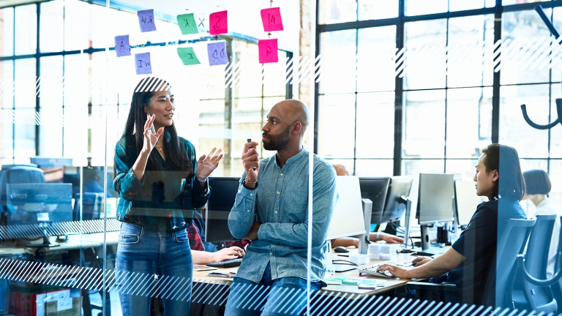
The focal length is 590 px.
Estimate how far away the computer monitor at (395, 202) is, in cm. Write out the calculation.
Opposite edges: (402, 176), (392, 221)
Physical span ≈ 23.6 cm
Span in pixels = √((402 − 392)² + (221 − 176)²) = 46 px
Depth = focal length × physical span ÷ span in pixels = 590 × 23.6 ÷ 46 = 302.7 cm
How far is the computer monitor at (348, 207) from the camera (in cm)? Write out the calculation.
Opposite edges: (338, 175), (346, 236)
Physical span ≈ 32.7 cm
Span in pixels = √((346 − 338)² + (236 − 175)²) = 62 px
Depth = focal length × physical span ÷ span in pixels = 590 × 32.7 ÷ 62 = 311.2 cm
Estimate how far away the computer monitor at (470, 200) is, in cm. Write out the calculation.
Opposite edges: (465, 180), (465, 225)
Physical span ≈ 18.4 cm
Span in pixels = 225 − 180 = 45 px
Depth = focal length × physical span ÷ span in pixels = 590 × 18.4 ÷ 45 = 241.2 cm
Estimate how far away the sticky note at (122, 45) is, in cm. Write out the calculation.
Opposite edges: (122, 35), (122, 56)
Physical span ≈ 11.9 cm
Span in pixels = 56 − 35 = 21 px
Depth = focal length × physical span ÷ span in pixels = 590 × 11.9 ÷ 21 = 334.3 cm
